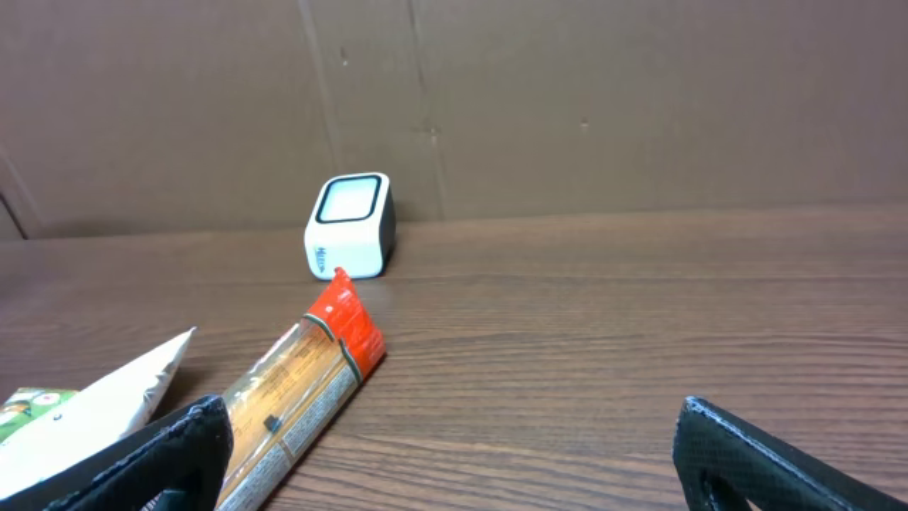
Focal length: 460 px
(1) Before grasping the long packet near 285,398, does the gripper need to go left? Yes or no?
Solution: Yes
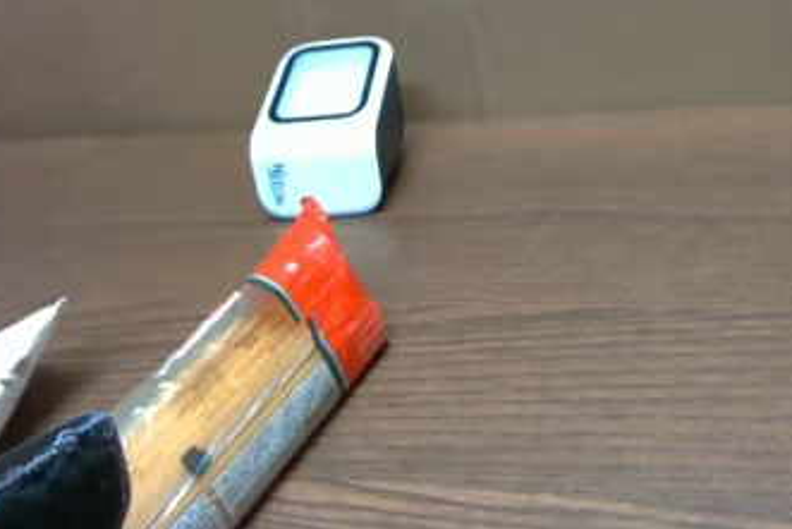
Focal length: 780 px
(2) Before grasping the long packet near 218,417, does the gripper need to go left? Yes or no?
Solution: Yes
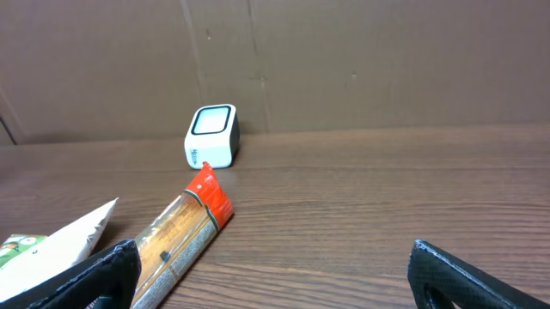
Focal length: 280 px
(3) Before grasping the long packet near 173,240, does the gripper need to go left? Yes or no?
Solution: Yes
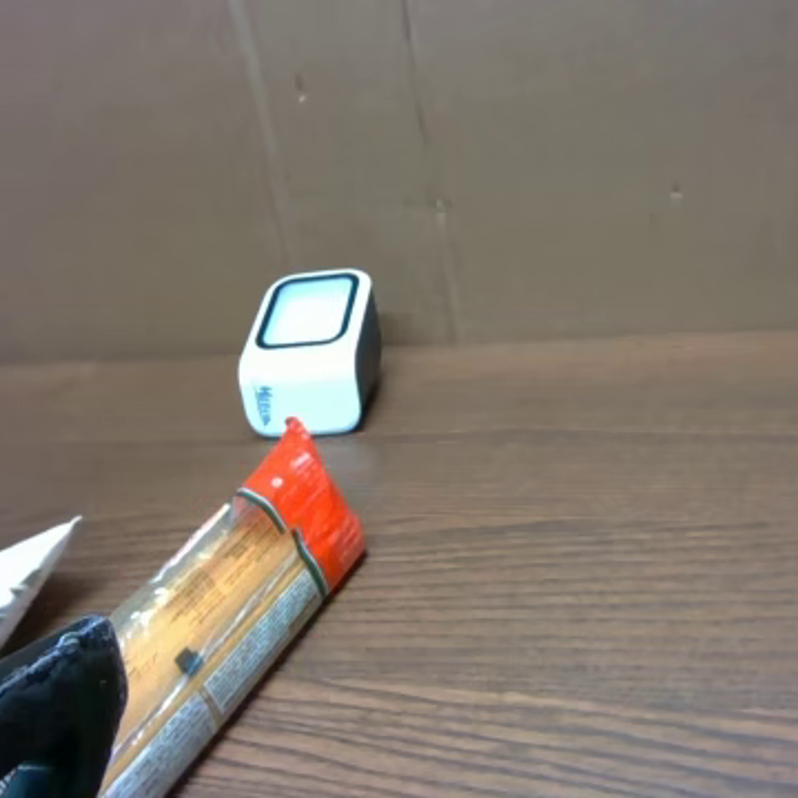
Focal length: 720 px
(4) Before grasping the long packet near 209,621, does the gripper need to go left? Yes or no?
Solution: Yes
